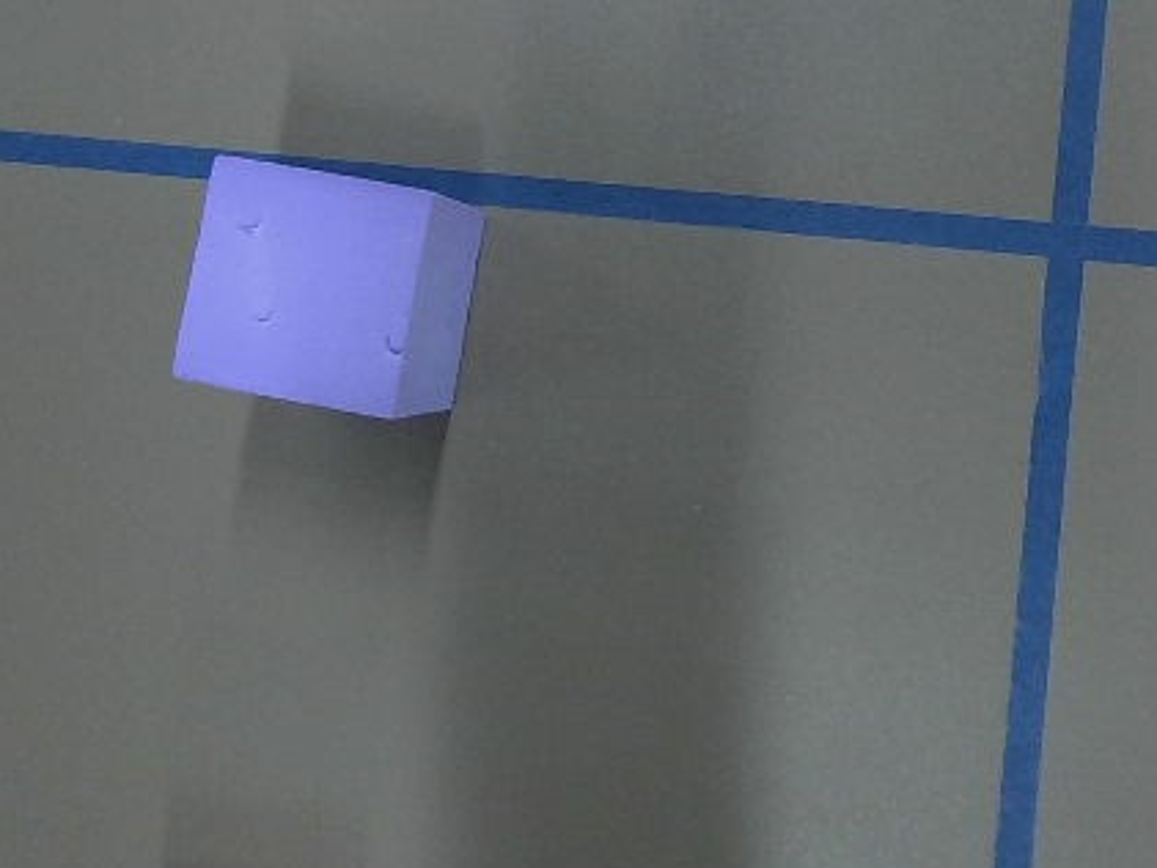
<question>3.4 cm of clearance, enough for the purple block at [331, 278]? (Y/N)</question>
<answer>N</answer>
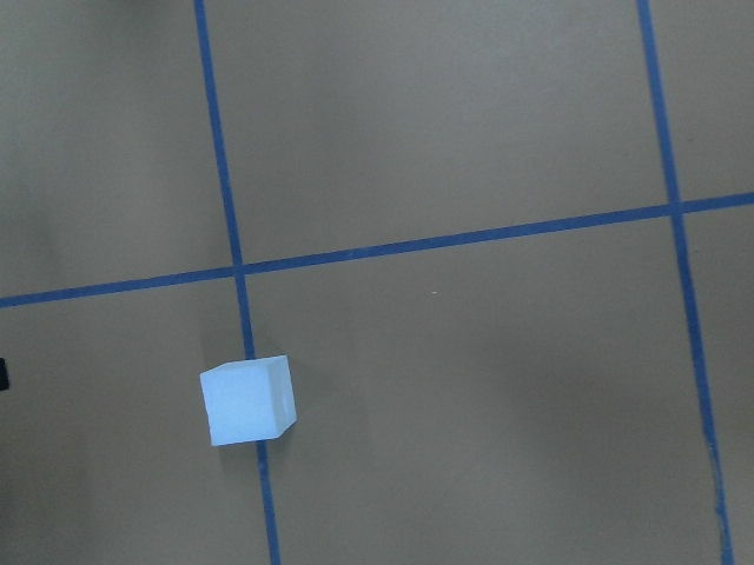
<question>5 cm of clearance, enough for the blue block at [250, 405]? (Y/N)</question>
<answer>N</answer>
